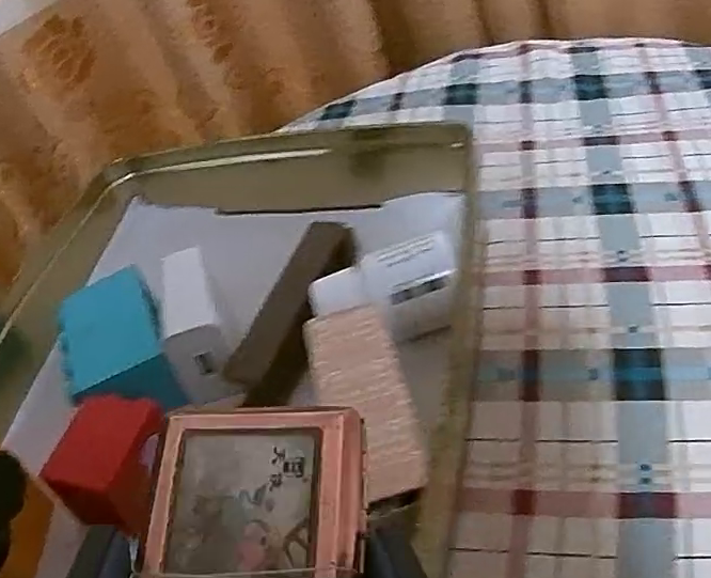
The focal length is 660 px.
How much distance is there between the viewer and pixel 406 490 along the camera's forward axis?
156 millimetres

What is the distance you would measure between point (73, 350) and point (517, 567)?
0.185 metres

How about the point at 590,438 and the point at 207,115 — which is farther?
the point at 207,115

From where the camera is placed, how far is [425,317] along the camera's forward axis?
0.775 feet

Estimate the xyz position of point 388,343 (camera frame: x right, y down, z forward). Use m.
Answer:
(0.010, 0.016, 0.200)

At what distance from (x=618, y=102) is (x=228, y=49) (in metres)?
0.327

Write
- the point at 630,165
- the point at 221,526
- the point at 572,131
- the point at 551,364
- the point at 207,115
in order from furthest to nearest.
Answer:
the point at 207,115 > the point at 572,131 > the point at 630,165 > the point at 551,364 > the point at 221,526

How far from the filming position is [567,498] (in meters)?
0.200

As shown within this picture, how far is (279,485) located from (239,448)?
12mm

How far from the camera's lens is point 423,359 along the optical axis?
0.241 metres

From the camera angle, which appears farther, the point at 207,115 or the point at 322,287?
the point at 207,115

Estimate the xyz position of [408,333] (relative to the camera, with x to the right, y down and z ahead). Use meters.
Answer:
(0.020, 0.016, 0.240)

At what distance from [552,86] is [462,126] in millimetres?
137

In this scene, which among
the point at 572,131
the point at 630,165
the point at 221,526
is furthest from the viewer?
the point at 572,131

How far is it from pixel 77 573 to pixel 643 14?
0.497 meters

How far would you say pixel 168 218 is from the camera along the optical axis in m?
0.348

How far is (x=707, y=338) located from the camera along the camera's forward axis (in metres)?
0.231

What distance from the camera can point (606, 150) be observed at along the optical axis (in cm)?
33.4

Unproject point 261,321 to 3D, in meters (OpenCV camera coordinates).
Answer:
(-0.035, 0.012, 0.245)

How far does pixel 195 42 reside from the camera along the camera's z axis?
50.7 cm

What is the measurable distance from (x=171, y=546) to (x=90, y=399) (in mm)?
130

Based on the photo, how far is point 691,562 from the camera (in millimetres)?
171
